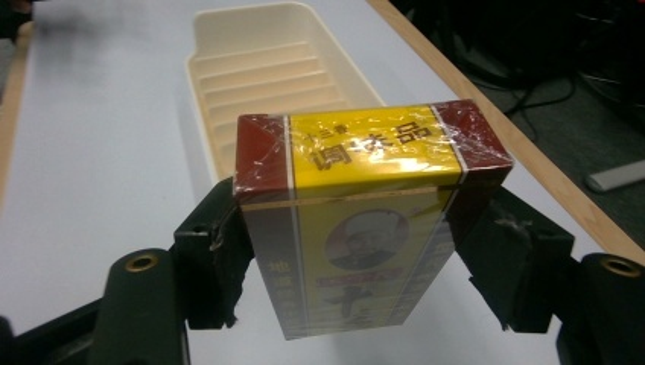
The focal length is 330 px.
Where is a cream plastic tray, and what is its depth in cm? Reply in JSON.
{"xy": [271, 66], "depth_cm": 33.5}
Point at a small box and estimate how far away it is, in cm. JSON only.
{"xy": [365, 184], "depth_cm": 6.2}
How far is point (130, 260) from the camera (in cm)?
6.6
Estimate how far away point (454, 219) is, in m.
0.076
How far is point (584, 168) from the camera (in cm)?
126.3
